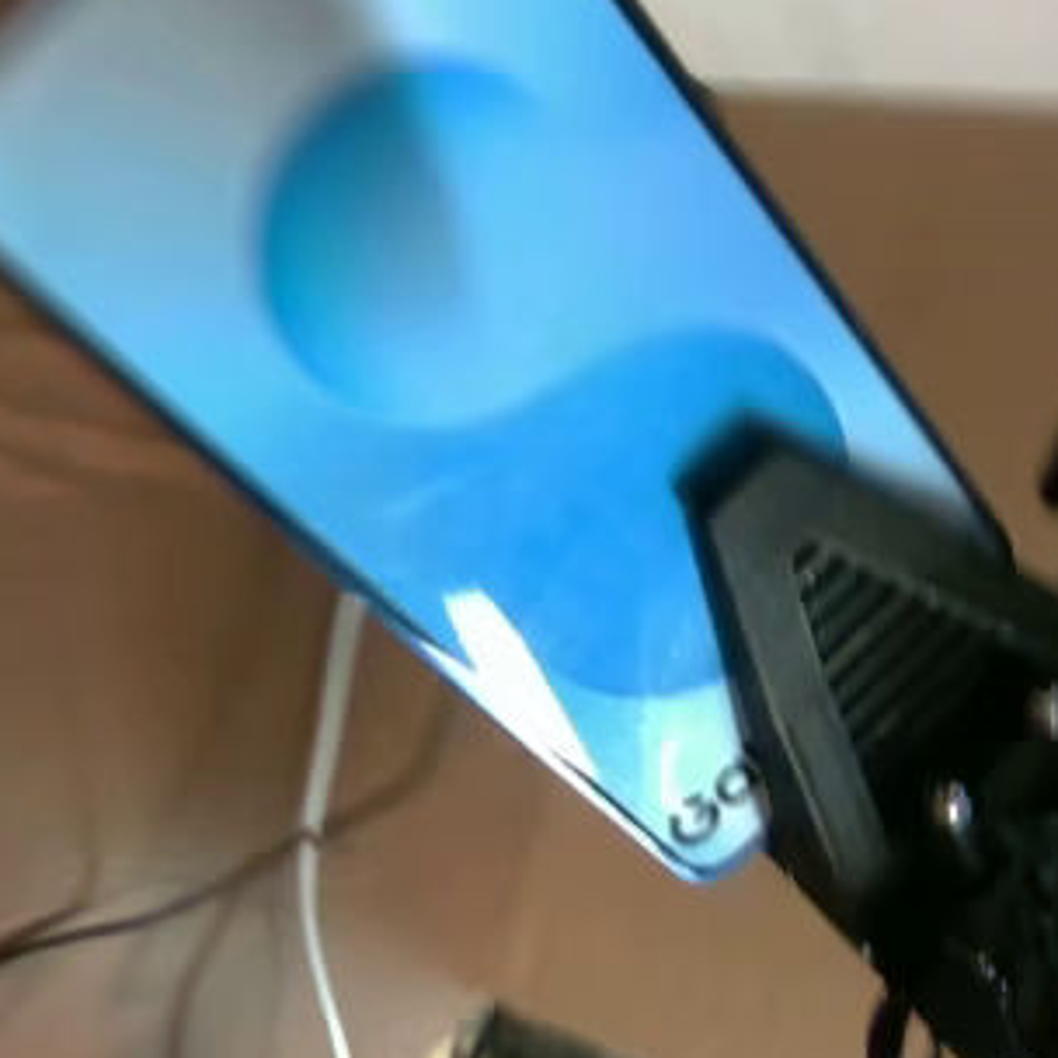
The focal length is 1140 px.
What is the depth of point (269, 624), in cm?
51.8
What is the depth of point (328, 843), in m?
0.63
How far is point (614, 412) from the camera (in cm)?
15.1
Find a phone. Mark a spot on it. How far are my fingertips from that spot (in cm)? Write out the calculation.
Where the fingertips would meet: pixel (436, 878), depth ~ 9.5 cm
Phone: pixel (325, 147), depth ~ 12.9 cm
Ahead = object depth - fingertip depth = 12.9 - 9.5 = 3.4 cm
Right of the fingertips ~ -1.3 cm
Down from the fingertips ~ -7.1 cm
Straight-line distance = sqrt(ahead**2 + right**2 + down**2) = sqrt(3.4**2 + (-1.3)**2 + (-7.1)**2) = 8.0 cm
